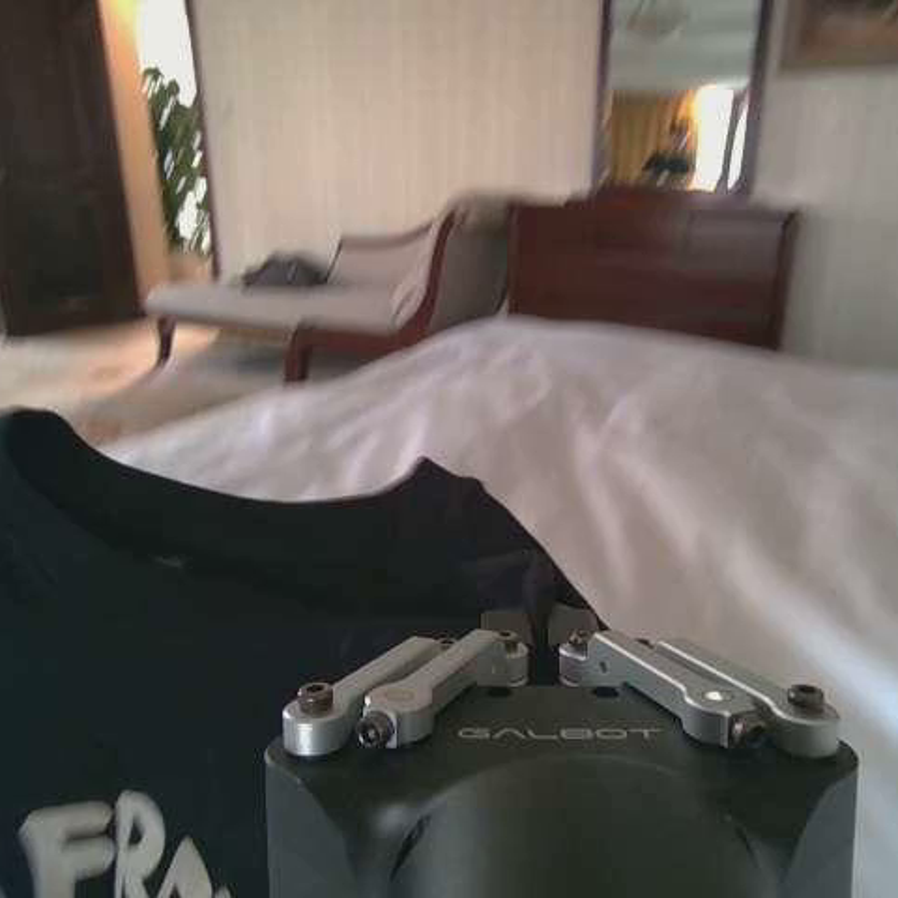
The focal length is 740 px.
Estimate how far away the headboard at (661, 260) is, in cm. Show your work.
Physical size ≈ 110.9 cm
Opposite edges: (513, 240), (786, 277)
Apparent size = √((786 - 513)² + (277 - 240)²) = 275 px
Depth = focal length · physical size / apparent size = 740 · 110.9 / 275 = 298.4 cm
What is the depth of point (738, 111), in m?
3.014
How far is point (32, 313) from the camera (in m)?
4.371
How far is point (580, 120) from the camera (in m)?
3.319
